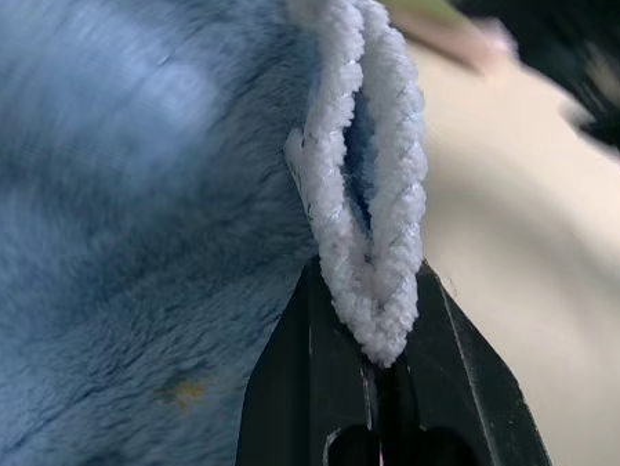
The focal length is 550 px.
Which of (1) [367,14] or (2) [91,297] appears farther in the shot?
(2) [91,297]

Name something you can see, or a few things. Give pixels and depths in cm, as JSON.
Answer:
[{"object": "pale doubled hem", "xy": [369, 224], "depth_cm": 7.0}]

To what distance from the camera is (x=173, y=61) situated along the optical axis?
0.08m

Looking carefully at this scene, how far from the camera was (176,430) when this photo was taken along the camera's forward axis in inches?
3.13

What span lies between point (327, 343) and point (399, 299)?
0.01 metres

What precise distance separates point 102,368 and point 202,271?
2.3cm

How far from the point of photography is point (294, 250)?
0.296 feet

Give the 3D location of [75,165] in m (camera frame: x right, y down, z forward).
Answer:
(-0.036, -0.010, 0.082)

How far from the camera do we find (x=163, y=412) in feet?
0.27

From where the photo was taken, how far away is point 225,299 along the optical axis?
0.09m

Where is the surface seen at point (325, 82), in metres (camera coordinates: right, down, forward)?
(0.002, -0.018, 0.065)

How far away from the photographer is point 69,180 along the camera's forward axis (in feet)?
0.27

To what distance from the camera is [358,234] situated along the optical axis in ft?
0.23

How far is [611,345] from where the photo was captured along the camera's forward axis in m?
0.27

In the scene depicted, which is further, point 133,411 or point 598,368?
point 598,368

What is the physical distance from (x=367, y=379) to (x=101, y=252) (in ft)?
0.18

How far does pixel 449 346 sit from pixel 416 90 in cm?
3.2

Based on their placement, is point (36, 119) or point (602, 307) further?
point (602, 307)
